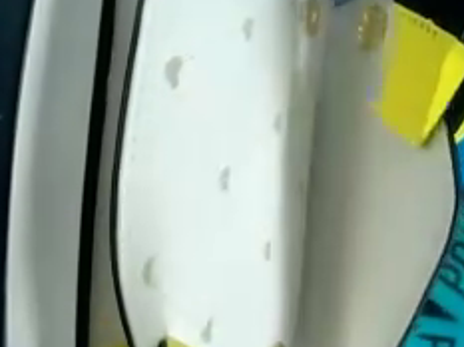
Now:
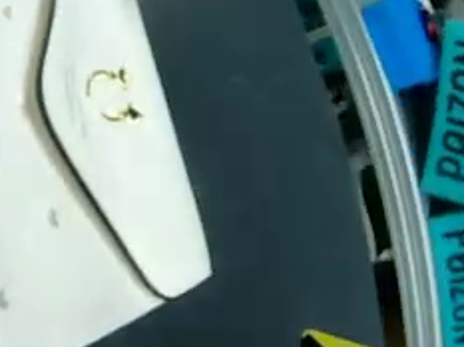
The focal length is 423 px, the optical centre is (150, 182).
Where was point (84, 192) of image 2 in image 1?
moved
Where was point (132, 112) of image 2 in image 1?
moved
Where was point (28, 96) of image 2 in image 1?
moved
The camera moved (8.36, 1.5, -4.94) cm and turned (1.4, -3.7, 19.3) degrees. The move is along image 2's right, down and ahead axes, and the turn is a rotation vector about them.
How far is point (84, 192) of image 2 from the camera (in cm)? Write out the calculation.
Match in image 1: it moved, so can't triangulate
Estimated depth ≈ 17.1 cm
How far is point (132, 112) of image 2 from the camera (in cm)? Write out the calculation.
Match in image 1: it moved, so can't triangulate
Estimated depth ≈ 19.8 cm
